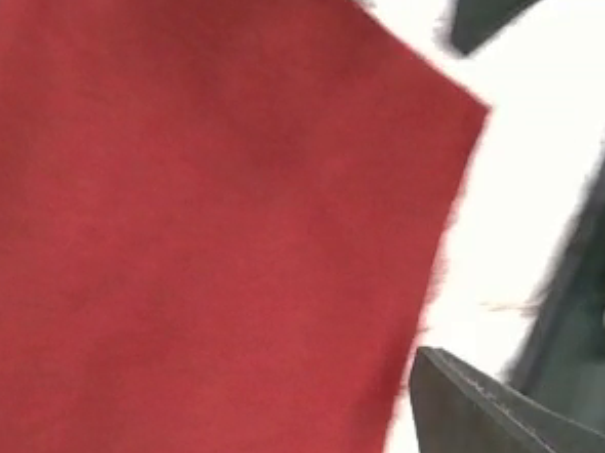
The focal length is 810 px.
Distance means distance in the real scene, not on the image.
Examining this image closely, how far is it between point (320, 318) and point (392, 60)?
0.444 ft

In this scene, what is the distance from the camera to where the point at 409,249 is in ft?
1.316

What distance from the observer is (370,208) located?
1.271 feet

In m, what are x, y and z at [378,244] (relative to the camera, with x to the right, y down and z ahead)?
(0.035, 0.009, 0.388)

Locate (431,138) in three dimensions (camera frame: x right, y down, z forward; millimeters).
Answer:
(64, -44, 419)

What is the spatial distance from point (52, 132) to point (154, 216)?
5.2 cm

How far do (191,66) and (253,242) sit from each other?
78 millimetres

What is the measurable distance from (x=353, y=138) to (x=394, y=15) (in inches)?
3.02

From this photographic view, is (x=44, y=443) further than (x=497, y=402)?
Yes

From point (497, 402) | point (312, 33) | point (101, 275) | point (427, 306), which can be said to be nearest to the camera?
point (497, 402)

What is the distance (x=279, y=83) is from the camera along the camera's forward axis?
14.18 inches

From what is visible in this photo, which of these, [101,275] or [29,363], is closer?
[29,363]

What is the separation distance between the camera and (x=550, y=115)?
49.1cm

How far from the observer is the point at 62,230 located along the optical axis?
290mm

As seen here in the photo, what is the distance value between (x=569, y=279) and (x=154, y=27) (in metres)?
0.292

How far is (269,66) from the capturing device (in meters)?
0.358

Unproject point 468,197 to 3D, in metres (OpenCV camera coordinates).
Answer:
(0.087, -0.015, 0.438)

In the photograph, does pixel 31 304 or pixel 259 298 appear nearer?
pixel 31 304

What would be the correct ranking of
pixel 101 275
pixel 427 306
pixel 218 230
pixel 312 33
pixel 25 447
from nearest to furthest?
pixel 25 447 < pixel 101 275 < pixel 218 230 < pixel 312 33 < pixel 427 306

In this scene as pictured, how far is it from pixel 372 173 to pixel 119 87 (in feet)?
0.439

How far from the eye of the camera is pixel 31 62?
0.290 meters

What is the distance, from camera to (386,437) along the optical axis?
14.94 inches

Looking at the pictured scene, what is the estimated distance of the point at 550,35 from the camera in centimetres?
49.9
